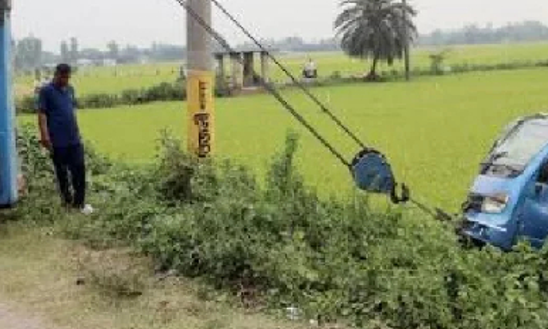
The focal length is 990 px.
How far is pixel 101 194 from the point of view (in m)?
11.6

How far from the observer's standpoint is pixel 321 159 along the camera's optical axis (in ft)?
65.1

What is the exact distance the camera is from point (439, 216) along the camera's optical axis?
410 inches

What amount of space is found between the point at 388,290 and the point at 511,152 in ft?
14.9

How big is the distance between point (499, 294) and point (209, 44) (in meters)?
5.17

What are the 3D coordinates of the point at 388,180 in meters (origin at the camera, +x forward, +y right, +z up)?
(9.68, 1.12, -0.16)

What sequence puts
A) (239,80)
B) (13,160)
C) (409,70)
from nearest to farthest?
(13,160), (239,80), (409,70)

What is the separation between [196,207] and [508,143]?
392cm

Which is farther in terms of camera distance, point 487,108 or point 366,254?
point 487,108

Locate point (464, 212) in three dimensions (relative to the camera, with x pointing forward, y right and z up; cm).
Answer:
(1058, 204, -51)

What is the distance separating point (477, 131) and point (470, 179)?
873 cm

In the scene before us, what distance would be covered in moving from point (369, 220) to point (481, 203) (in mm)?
2332

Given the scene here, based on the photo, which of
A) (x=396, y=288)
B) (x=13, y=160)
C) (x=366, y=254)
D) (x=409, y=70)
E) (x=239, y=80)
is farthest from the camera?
(x=409, y=70)

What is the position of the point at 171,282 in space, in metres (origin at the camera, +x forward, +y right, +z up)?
(7.79, -0.80, -0.92)

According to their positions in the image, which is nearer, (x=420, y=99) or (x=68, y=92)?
(x=68, y=92)

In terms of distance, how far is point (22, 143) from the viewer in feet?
50.1

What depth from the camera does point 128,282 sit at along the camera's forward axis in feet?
25.0

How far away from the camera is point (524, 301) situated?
5670 millimetres

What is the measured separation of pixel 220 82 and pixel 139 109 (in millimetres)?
9850

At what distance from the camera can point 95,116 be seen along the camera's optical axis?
38733mm

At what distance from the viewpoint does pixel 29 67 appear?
244ft

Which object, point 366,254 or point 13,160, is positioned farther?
point 13,160

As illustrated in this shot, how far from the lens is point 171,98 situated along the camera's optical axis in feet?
161
